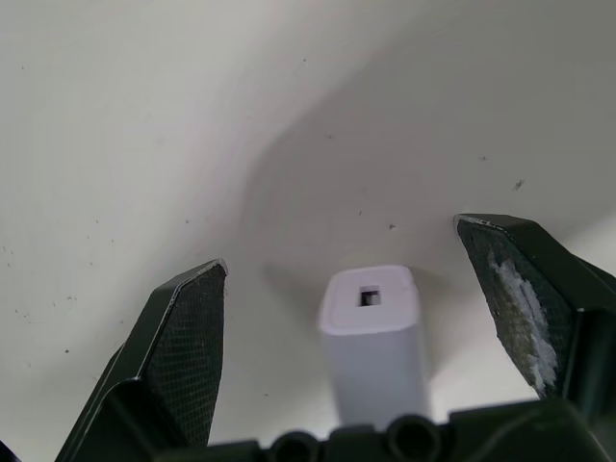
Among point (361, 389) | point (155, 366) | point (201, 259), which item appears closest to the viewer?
point (155, 366)

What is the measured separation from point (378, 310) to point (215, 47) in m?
0.083

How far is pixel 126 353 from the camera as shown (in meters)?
0.065

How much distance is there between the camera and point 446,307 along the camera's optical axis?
0.357 ft

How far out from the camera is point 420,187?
10.4 cm

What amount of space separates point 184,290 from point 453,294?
7.4 cm

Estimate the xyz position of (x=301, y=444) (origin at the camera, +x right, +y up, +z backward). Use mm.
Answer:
(0, -34, -59)

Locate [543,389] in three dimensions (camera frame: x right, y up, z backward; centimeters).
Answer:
(4.4, -2.9, -6.9)

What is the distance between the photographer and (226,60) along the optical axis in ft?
0.346

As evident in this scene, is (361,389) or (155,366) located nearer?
(155,366)

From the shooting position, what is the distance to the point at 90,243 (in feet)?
0.438

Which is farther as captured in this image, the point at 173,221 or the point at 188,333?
the point at 173,221

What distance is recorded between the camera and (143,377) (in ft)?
0.202

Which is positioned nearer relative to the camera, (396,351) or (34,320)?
(396,351)

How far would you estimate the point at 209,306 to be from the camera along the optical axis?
92mm

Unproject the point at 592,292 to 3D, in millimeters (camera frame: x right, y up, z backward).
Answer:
(47, -10, -61)

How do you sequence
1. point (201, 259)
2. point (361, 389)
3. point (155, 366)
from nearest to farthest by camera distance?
1. point (155, 366)
2. point (361, 389)
3. point (201, 259)

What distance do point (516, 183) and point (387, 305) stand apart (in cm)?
4.9

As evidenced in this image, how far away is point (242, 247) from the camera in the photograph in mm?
118

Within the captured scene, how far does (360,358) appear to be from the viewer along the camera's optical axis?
8.4 centimetres

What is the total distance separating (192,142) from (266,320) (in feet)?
0.195

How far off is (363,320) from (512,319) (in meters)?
0.031

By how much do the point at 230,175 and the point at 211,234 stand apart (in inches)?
0.79
